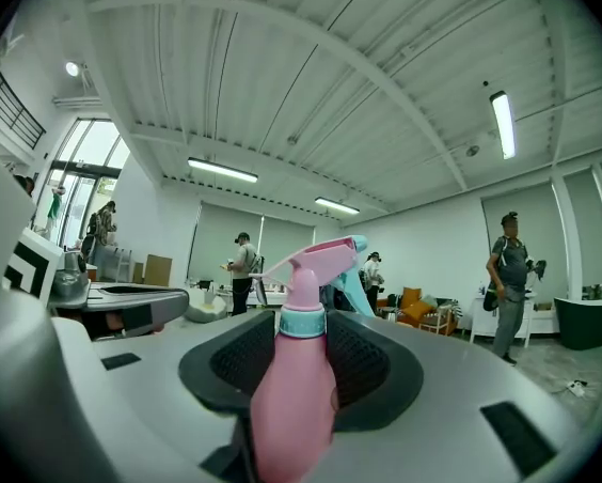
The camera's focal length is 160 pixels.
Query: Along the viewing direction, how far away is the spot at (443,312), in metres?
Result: 1.926 metres
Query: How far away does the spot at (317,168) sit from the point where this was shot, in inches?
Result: 107.4 inches
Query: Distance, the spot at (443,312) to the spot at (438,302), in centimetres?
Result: 93.2 centimetres
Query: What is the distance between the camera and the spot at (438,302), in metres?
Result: 2.627 metres
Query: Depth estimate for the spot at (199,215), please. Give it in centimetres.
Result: 370.2 centimetres
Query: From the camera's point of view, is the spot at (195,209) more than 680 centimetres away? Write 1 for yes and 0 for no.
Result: 0
